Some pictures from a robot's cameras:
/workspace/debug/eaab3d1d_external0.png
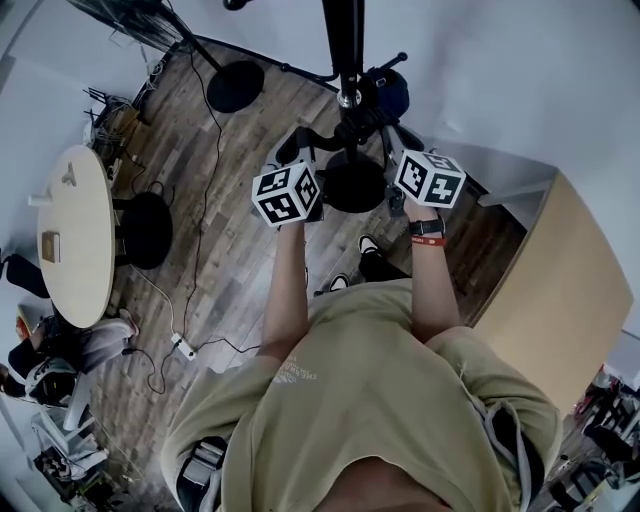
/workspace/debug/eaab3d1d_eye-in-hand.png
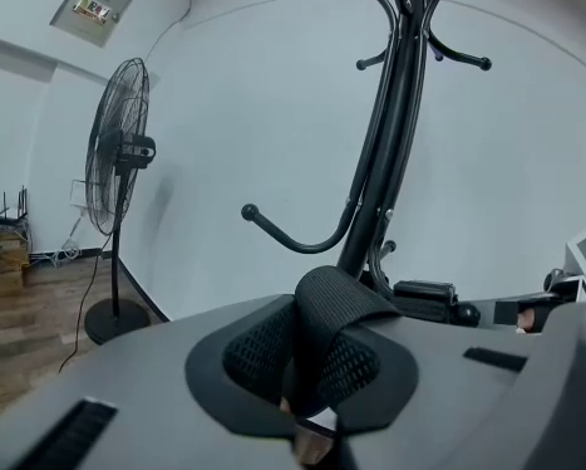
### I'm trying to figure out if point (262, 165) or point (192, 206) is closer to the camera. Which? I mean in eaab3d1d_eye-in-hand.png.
Point (262, 165).

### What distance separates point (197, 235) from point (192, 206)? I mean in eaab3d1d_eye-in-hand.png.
About 15.3 cm.

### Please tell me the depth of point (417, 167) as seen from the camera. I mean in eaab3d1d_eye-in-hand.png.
About 52.3 cm.

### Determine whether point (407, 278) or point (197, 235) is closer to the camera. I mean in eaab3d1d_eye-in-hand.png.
Point (407, 278).

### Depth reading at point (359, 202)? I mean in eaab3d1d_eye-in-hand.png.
About 19.9 cm.

